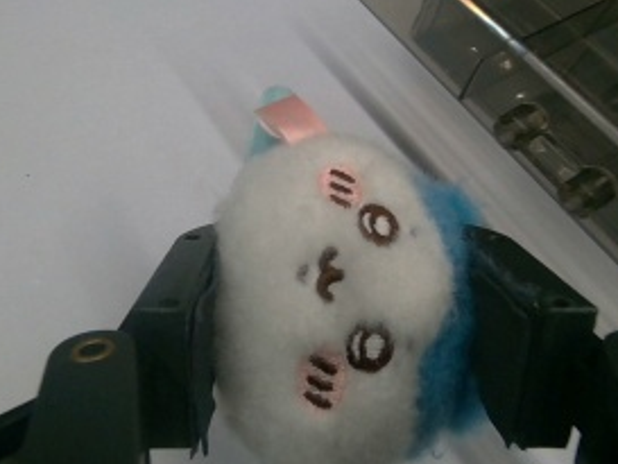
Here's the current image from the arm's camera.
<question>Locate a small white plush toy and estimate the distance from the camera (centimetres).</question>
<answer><333, 297>, 7 cm</answer>
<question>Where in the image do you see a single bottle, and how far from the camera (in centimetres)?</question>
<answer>No single bottle in this image.</answer>
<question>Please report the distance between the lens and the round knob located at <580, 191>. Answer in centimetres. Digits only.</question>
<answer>13</answer>
